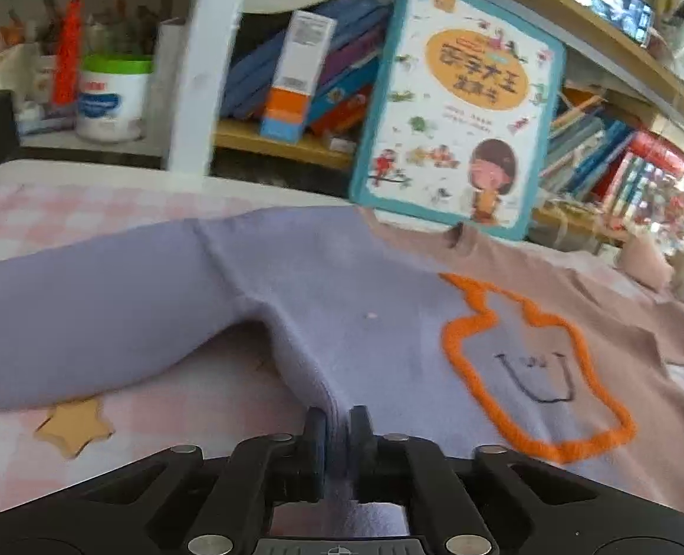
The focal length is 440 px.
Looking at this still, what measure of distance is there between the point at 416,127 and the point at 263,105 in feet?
0.579

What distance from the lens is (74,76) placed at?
14.45 inches

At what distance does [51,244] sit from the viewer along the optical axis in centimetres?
25.8

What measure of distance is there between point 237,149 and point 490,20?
0.341 metres

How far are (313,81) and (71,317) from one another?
0.339 metres

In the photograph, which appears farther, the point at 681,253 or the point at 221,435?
the point at 681,253

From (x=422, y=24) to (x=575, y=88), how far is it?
32.1cm

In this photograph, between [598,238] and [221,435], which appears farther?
[598,238]

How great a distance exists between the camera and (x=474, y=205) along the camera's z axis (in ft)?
1.666

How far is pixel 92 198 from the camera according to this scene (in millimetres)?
328

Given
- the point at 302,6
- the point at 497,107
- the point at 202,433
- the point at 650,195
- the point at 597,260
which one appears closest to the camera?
the point at 202,433

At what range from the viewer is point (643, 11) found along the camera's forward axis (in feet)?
1.366

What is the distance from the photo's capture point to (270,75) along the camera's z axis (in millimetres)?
462

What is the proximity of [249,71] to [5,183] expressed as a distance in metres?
0.290

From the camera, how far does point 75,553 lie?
48 millimetres

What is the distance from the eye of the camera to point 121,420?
0.551 ft

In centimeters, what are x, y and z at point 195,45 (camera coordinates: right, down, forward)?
(-13.6, -22.1, 35.7)

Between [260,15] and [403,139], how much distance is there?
21.0 centimetres

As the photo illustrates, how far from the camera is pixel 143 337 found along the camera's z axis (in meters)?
0.209

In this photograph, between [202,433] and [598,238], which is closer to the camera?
[202,433]

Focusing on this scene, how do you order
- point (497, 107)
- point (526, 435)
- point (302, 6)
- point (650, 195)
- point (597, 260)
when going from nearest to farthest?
point (526, 435) < point (302, 6) < point (497, 107) < point (597, 260) < point (650, 195)

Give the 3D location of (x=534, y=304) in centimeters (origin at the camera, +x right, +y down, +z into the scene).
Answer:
(17.3, 2.2, 37.0)

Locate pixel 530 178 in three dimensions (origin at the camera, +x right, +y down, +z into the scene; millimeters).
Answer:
(241, -131, 520)
